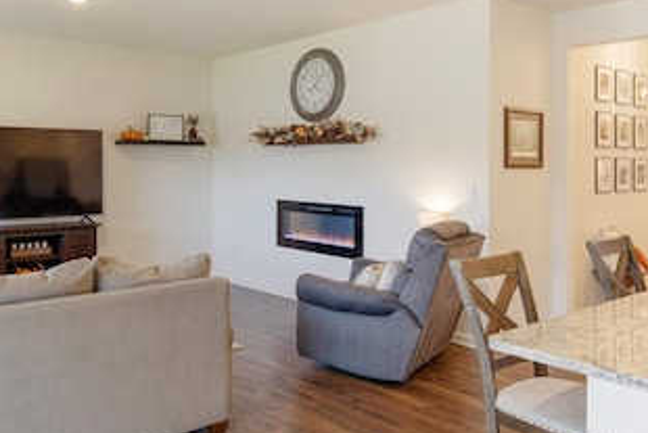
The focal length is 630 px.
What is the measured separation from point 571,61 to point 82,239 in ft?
14.9

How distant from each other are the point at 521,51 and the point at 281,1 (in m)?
1.93

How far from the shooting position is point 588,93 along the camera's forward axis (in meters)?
5.87

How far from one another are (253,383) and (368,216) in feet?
7.20

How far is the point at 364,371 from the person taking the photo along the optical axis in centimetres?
410

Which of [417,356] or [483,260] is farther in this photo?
[417,356]

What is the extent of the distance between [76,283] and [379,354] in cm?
203

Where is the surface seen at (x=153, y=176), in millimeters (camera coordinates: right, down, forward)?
(-1895, -442, 6698)

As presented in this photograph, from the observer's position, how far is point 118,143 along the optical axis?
6.34 metres

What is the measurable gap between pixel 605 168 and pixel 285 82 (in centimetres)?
302

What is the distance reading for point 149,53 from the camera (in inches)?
258

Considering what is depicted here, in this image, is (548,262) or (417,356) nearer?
(417,356)

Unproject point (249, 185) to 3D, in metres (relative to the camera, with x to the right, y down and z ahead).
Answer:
(-0.85, -0.36, 6.88)

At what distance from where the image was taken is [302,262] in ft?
20.8

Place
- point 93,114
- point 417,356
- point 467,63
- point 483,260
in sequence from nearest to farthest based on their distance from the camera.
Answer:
point 483,260, point 417,356, point 467,63, point 93,114

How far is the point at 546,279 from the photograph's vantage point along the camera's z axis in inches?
221

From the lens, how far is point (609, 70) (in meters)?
6.10

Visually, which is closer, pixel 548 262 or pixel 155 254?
pixel 548 262

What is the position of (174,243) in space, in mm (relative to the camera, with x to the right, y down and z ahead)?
(-1703, 298, 6930)

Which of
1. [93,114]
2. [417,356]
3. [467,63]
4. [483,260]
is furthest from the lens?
[93,114]

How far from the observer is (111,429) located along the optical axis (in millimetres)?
2757

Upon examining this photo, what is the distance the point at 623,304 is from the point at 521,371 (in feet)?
7.23

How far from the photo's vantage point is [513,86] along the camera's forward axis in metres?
5.10
